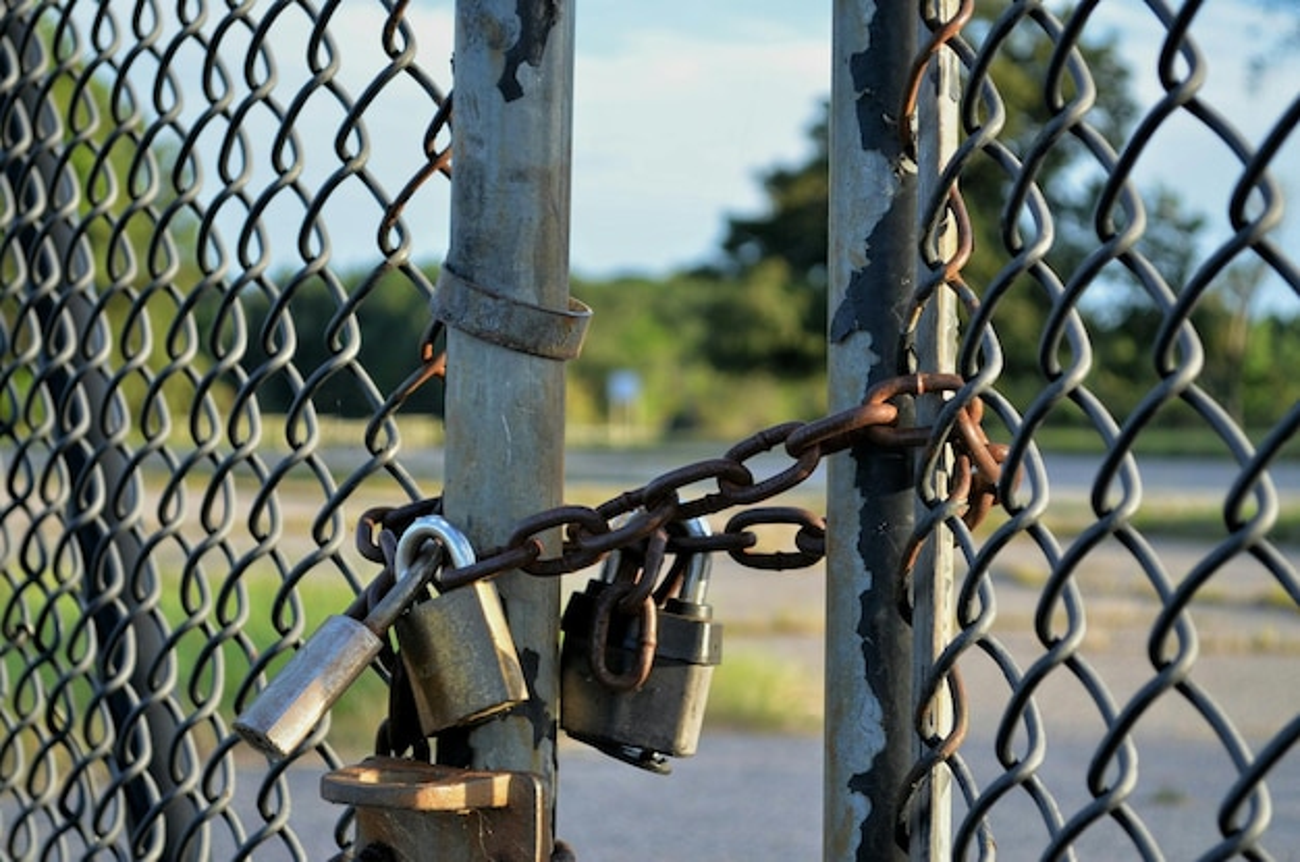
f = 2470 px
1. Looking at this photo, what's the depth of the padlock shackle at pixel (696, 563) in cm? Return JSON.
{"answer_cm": 97.4}
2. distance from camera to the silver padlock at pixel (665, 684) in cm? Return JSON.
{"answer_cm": 96.6}
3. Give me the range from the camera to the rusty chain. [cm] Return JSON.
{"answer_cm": 92.5}
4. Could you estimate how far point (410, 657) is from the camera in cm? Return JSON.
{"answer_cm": 95.9}
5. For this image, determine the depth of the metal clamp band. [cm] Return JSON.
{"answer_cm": 96.1}
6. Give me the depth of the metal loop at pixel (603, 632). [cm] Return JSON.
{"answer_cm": 95.7}
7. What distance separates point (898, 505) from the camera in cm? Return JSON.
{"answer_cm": 92.2}
